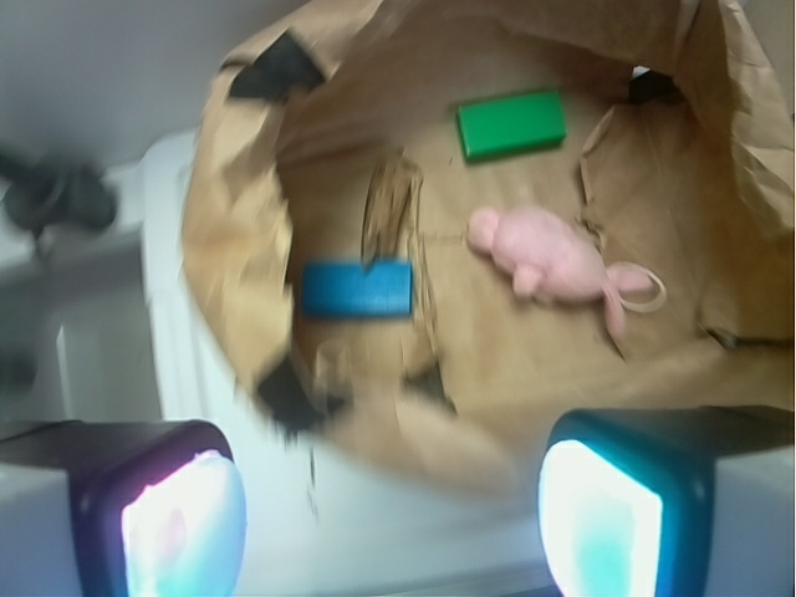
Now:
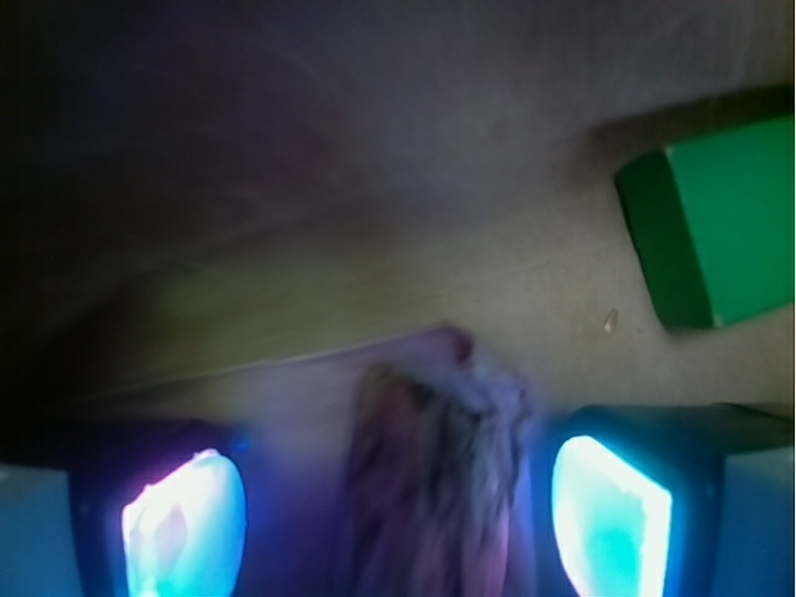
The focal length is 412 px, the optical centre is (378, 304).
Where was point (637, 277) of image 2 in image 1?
[458, 150]
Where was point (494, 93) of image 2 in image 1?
[417, 93]
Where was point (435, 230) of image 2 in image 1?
[400, 130]
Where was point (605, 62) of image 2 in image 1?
[448, 87]
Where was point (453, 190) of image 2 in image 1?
[405, 119]
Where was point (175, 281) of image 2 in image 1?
[329, 134]
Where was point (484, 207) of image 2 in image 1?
[414, 125]
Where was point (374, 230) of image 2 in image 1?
[383, 128]
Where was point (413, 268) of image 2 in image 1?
[393, 140]
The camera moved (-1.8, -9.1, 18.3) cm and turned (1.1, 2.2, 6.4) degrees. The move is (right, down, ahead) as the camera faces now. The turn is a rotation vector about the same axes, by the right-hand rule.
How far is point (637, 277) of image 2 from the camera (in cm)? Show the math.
In image 1: (458, 150)
Lens distortion: too large to triangulate
Estimated depth: about 7.3 cm
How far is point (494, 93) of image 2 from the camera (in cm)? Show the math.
In image 1: (417, 93)
Lens distortion: small
With the camera's turn undone = (417, 93) rotated by (-1.1, -2.2, -6.4) degrees = (378, 101)
Disparity in x = 378 - 494 = -116 px
Pixels from centre = 378 - 378 = 0 px
Depth = (focal length * move right - pixels from centre * move ahead) / disparity = (412 * (-1.8) - 0 * 18.3) / (-116) = (-741.6 - 0) / (-116) = -741.6 / (-116) = 6.4 cm
